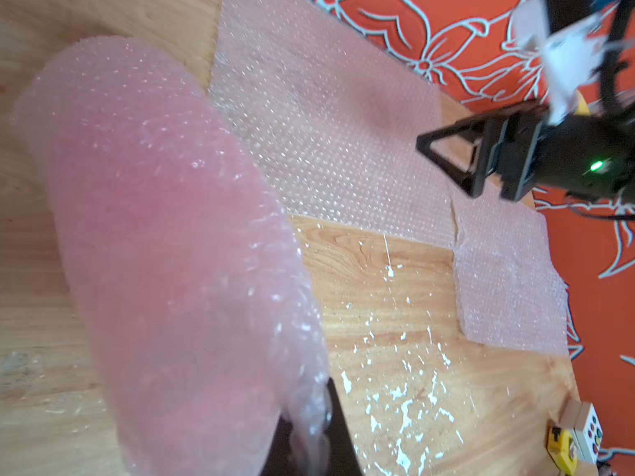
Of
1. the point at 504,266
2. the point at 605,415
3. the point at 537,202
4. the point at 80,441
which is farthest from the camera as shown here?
the point at 537,202

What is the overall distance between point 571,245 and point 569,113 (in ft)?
2.17

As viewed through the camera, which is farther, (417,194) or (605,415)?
(605,415)

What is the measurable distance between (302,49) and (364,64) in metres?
0.12

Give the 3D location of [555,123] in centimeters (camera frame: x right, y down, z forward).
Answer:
(19.0, -8.6, 22.4)

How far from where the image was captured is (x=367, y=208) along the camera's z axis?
0.37m

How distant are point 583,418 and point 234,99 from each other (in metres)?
0.76

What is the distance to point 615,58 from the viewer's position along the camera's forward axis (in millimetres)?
204

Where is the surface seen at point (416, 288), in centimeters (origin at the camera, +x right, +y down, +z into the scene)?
(13.7, 6.6, 38.7)

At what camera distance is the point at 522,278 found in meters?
0.57

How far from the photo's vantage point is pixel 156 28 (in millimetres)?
265

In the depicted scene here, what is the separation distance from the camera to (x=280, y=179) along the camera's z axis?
0.30m

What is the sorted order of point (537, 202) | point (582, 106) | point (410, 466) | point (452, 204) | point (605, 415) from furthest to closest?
point (537, 202) > point (605, 415) > point (452, 204) > point (410, 466) > point (582, 106)

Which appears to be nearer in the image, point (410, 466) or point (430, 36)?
point (410, 466)

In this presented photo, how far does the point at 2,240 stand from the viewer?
0.18 m

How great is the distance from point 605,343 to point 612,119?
0.69 m

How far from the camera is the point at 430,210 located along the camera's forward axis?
446mm

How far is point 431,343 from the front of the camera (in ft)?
1.24

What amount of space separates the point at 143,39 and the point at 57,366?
0.26 meters

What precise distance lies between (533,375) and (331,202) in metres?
0.49

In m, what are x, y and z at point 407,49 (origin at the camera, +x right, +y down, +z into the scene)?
(0.166, -0.329, 0.515)

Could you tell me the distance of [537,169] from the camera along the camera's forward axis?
0.767 feet

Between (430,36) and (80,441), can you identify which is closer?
(80,441)
